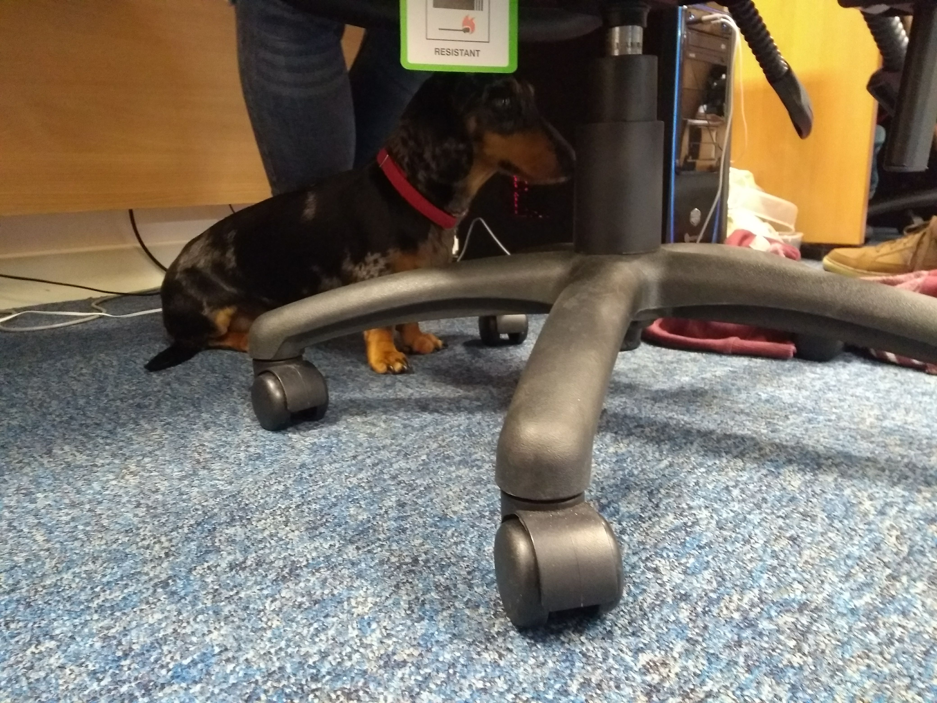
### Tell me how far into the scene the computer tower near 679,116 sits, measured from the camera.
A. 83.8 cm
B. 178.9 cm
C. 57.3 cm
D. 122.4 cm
D

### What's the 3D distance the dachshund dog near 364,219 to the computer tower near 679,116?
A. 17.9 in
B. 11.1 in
A

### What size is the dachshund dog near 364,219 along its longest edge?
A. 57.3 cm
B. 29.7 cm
A

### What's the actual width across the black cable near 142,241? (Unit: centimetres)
0.6 cm

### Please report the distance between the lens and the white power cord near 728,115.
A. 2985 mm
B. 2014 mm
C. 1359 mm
C

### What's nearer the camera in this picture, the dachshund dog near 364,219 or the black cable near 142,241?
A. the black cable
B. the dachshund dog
B

